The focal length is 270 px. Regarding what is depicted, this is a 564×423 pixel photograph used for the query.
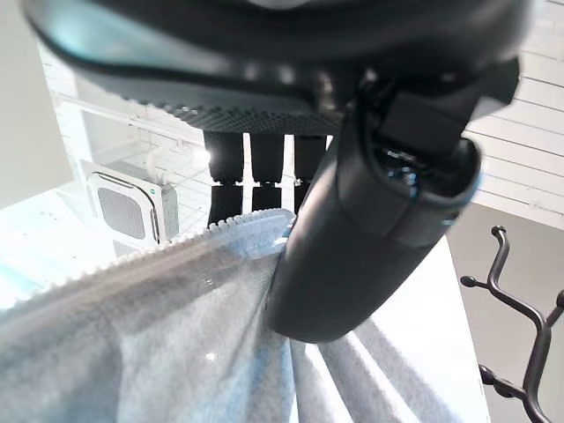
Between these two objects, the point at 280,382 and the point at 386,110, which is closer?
the point at 386,110

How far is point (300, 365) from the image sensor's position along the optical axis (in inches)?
4.02

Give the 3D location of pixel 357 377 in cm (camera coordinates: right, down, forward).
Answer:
(2.4, 5.9, 10.1)

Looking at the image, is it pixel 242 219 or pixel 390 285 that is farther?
pixel 242 219

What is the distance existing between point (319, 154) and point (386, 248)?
72 millimetres

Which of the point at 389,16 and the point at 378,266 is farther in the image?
the point at 378,266

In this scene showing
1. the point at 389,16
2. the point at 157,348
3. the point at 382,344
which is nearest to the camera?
the point at 389,16

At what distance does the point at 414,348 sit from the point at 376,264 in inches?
3.49

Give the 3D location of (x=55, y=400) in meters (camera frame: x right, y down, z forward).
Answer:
(-0.063, 0.047, 0.069)

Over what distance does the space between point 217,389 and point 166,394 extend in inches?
0.61

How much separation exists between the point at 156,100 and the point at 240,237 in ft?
0.188

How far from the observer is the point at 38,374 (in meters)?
0.067

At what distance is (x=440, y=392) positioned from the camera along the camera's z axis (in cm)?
11.4

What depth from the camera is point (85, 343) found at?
0.075m

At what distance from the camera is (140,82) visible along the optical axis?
0.168 ft

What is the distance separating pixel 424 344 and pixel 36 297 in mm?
152

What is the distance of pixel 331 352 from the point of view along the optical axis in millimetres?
102

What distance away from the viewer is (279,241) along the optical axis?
108mm

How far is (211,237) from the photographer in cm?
9.5

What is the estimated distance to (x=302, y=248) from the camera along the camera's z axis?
68mm

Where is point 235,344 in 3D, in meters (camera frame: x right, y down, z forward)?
(-0.021, 0.043, 0.094)

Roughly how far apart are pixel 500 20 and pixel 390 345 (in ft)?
0.384

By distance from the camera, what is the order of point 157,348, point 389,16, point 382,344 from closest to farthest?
point 389,16 → point 157,348 → point 382,344
